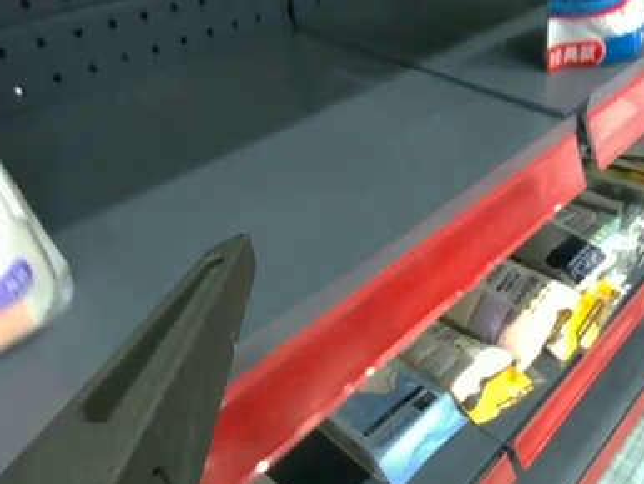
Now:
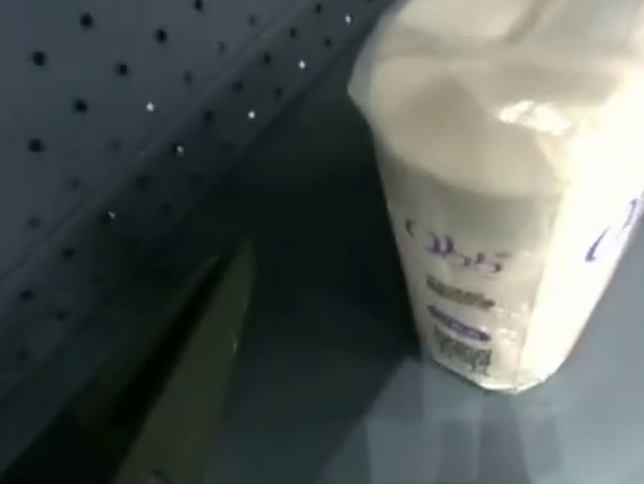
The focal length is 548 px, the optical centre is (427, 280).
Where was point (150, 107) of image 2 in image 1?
out of view
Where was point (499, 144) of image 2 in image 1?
out of view
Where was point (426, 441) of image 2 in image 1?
out of view
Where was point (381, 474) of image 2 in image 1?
out of view
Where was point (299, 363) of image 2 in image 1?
out of view
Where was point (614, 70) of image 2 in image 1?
out of view
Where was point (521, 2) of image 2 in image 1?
out of view
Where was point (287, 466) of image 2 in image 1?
out of view
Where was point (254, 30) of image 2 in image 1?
out of view
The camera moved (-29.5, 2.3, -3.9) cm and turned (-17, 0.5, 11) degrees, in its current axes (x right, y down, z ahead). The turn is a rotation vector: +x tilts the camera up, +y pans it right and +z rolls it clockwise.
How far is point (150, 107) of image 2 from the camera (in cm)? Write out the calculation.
Match in image 1: out of view, so can't triangulate
Estimated depth ≈ 29.0 cm
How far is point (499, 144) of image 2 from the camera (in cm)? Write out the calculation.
Match in image 1: out of view, so can't triangulate
Estimated depth ≈ 10.6 cm
